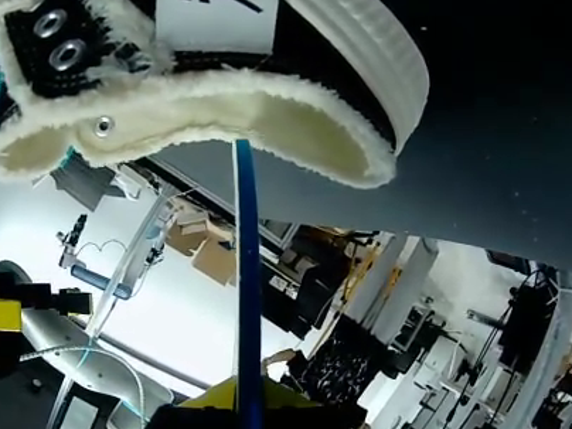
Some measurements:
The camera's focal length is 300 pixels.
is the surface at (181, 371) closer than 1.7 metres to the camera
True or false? false
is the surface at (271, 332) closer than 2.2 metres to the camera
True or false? false
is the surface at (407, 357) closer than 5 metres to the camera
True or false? true
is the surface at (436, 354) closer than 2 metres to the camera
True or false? false
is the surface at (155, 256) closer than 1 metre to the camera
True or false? false
